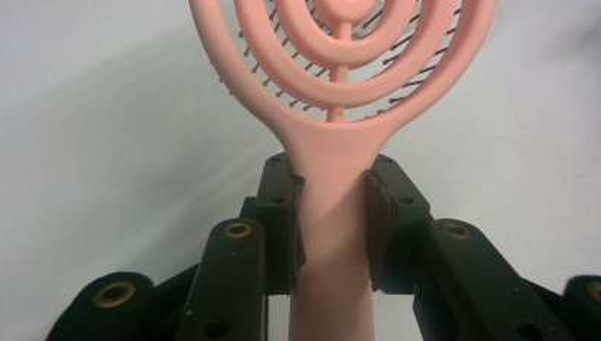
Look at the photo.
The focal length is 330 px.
Depth difference? the spot at (0, 74) vs. the spot at (307, 144). Report lengths in centimetres.
11.4 centimeters

Tell me how far into the scene the spot at (266, 53) sits, measured from the camera. Report lengths in centimetres.
6.5 centimeters

How much farther away does the spot at (585, 39) sit than the spot at (344, 228)? Report lengths in centimetres.
20.6 centimeters

Does the spot at (402, 141) lie beyond 10 centimeters of the camera? (Y/N)
Y

